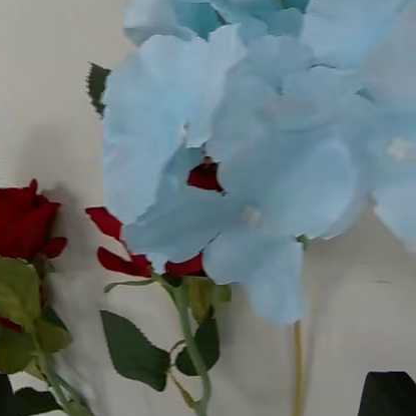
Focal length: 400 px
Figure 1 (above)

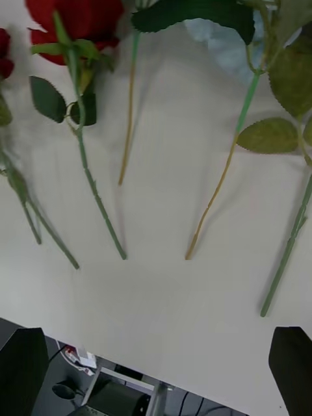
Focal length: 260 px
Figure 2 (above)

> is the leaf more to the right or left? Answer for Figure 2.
right
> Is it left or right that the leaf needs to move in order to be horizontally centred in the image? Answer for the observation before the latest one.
right
